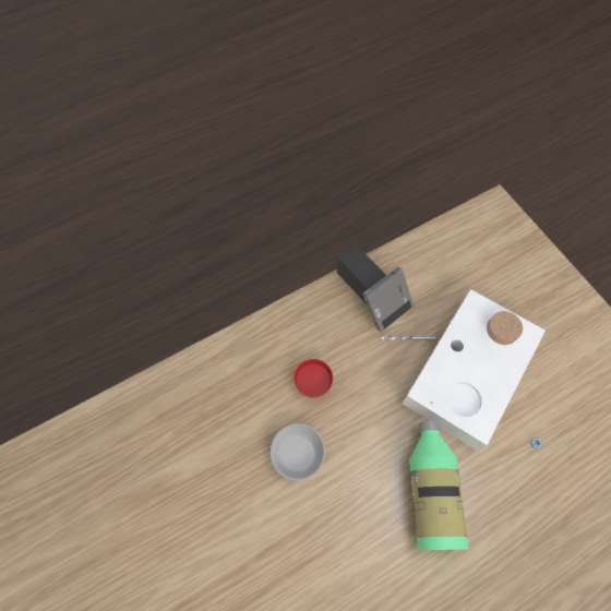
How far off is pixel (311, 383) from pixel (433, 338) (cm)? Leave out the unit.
22

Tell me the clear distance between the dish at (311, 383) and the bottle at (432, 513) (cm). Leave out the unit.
14

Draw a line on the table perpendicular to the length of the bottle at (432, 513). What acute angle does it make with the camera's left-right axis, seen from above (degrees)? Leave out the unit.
1

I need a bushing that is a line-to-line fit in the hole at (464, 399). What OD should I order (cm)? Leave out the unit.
5

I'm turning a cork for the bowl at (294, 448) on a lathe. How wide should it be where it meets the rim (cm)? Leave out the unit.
8

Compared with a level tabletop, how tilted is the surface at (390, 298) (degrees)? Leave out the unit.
55

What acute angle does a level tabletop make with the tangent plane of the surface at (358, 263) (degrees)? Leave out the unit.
0

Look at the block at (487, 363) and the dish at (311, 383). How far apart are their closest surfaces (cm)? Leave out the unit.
11

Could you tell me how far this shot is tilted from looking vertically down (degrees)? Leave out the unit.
24

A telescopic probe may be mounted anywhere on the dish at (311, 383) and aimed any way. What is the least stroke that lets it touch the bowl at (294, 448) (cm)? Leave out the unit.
4

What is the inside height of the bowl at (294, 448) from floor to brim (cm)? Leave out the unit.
2

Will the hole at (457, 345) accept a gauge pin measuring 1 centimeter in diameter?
Yep.

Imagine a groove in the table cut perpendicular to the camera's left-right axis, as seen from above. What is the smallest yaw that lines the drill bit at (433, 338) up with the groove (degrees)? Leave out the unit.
90

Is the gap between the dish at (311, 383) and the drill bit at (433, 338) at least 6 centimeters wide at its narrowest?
Yep.

